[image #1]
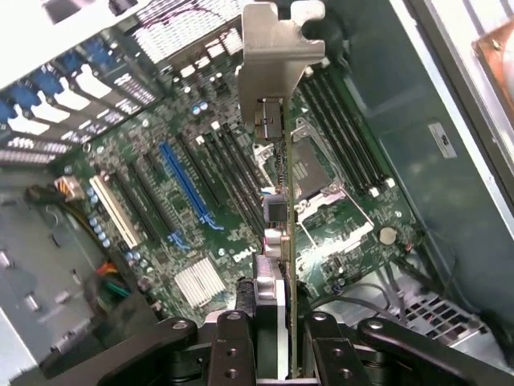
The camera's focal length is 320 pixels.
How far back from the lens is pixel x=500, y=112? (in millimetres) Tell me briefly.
Estimated at 378 millimeters.
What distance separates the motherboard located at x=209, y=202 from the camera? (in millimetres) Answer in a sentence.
It's roughly 351 millimeters from the lens.
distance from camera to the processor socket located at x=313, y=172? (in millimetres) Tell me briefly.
Maybe 351 millimeters.
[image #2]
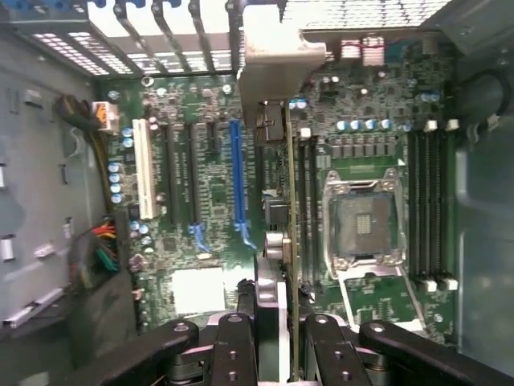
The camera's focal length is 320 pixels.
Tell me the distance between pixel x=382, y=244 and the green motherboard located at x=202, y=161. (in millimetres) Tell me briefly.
Straight line: 186 millimeters.
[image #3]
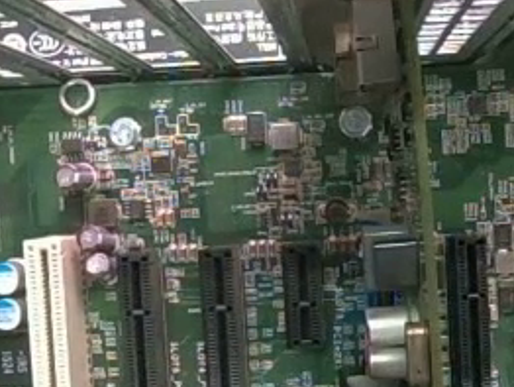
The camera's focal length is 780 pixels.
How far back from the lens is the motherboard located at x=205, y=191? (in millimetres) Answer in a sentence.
That's 199 millimeters.
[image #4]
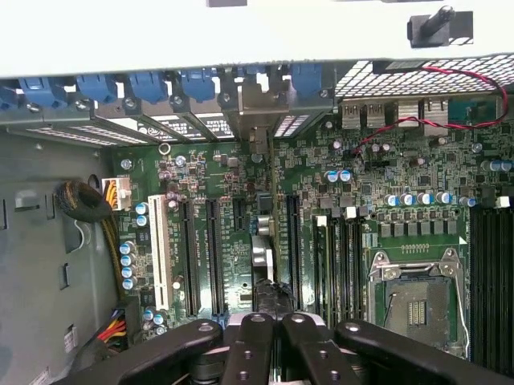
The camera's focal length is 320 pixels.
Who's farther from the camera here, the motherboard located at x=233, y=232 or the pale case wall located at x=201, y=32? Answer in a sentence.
That would be the motherboard.
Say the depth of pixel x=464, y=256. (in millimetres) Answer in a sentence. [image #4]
I'd say 247 millimeters.
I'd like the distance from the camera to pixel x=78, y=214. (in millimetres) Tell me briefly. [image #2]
244 millimeters.
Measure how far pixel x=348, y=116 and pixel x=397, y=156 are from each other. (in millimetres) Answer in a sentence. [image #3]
They're about 16 millimeters apart.
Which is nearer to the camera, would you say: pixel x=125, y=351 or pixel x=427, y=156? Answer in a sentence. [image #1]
Pixel x=125, y=351 is the nearer one.
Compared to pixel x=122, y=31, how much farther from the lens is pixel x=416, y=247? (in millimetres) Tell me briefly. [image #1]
Roughly 161 millimeters.
